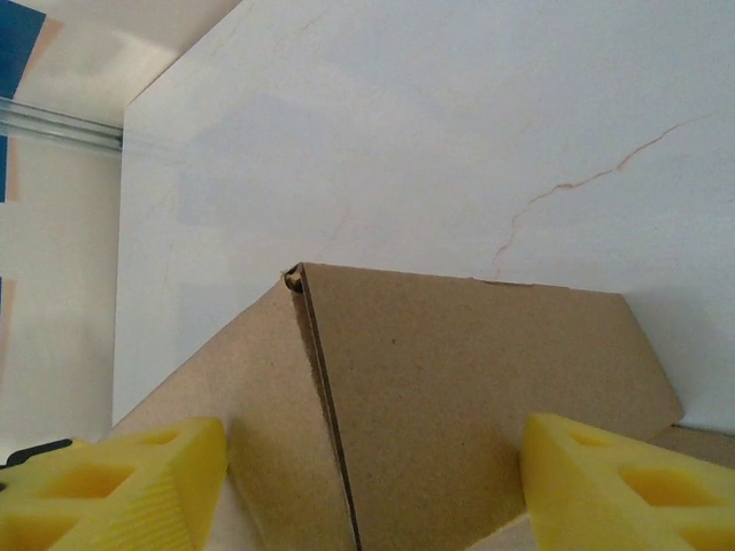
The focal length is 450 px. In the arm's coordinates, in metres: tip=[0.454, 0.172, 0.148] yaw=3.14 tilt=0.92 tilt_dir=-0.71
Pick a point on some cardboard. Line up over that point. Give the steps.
Cardboard: pixel (373, 395)
Spot straight below the gripper: (371, 436)
Gap right in the image ≈ 0.011 m
Gap up in the image ≈ 0.011 m
Image right, in the arm's axes = (cos(yaw), sin(yaw)) = (cos(3.14), sin(3.14)) = (-1.000, 0.002)
Image up, in the arm's axes = (-sin(yaw), cos(yaw)) = (-0.002, -1.000)
Move = gap right × image right + gap up × image up = 0.011 × (-1.000, 0.002) + 0.011 × (-0.002, -1.000) = (-0.011, -0.011) m
New position = tip + move = (0.454, 0.172) + (-0.011, -0.011) = (0.443, 0.161) m
Distance to move = √((-0.011)² + (-0.011)²) = 0.016 m
Lined up before the move (within 0.02 m)? 0.016 < 0.02, so yes
